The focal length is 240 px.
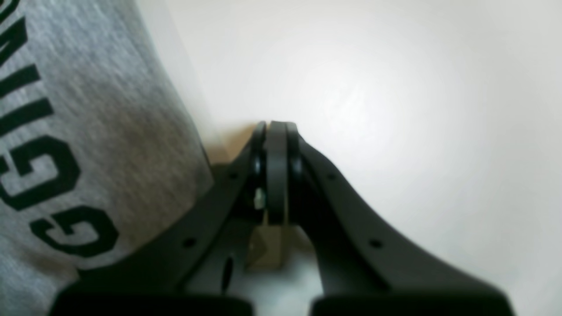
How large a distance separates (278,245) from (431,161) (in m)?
0.085

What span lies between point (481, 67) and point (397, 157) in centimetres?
5.4

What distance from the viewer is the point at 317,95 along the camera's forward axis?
4.35 inches

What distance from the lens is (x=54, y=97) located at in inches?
4.24

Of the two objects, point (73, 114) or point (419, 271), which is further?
point (73, 114)

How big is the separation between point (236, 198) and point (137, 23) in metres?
0.096

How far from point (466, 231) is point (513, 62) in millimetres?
83

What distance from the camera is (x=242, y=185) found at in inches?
3.05

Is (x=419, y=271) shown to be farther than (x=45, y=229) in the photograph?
No

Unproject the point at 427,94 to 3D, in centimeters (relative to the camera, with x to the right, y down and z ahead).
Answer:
(6.7, -2.9, 11.0)

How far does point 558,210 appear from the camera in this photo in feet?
0.392

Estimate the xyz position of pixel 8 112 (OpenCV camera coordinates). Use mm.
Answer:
(-127, -21, 109)

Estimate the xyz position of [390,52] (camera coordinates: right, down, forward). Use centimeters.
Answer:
(4.8, -4.7, 10.7)

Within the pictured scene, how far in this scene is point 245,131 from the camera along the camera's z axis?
0.116 meters

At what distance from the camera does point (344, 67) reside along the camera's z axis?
4.26 inches

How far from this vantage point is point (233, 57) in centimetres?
10.8

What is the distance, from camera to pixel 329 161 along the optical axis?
9.0 cm

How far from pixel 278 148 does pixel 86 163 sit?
0.094 m

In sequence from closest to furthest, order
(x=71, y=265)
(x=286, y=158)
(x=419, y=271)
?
1. (x=419, y=271)
2. (x=286, y=158)
3. (x=71, y=265)

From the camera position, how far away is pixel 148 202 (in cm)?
11.8

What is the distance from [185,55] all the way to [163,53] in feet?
0.036

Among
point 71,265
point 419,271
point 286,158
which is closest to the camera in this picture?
point 419,271

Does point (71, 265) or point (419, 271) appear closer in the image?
point (419, 271)
